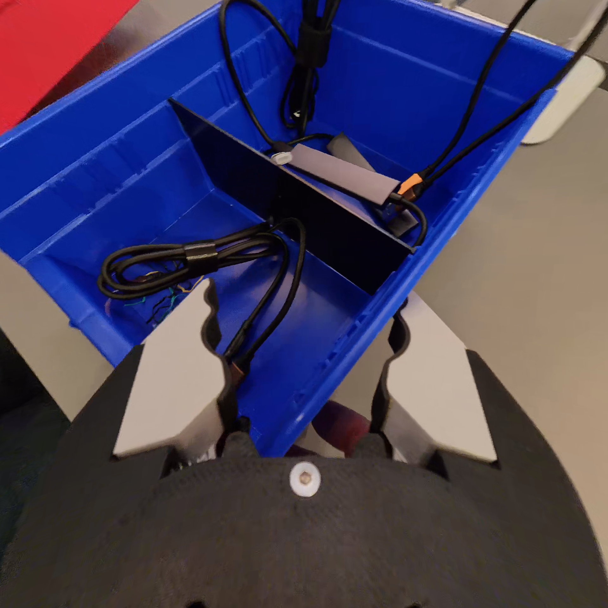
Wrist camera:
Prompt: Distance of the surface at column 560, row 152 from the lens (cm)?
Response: 24.9 cm or so.

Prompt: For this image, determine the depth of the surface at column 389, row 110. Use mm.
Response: The camera is 210 mm from the surface at column 389, row 110.

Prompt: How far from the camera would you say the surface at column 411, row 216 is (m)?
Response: About 0.205 m.

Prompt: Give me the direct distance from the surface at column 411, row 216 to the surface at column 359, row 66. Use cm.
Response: Somewhere around 12.5 cm.

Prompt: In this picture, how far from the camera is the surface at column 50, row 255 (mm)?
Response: The camera is 163 mm from the surface at column 50, row 255.

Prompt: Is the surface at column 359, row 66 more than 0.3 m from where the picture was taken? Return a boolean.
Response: False

